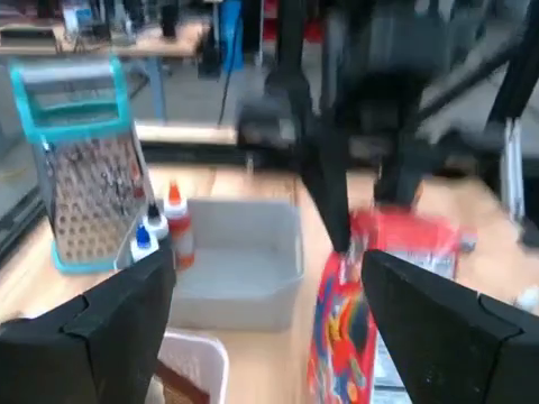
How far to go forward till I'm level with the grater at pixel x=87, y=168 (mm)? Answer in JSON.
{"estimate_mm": 303}
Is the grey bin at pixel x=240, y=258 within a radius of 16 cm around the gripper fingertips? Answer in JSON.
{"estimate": false}
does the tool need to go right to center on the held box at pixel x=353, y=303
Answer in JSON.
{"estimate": true}
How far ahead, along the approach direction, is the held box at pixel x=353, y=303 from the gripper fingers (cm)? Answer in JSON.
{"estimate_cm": 8.2}
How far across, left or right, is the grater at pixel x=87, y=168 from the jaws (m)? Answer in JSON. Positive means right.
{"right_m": -0.182}
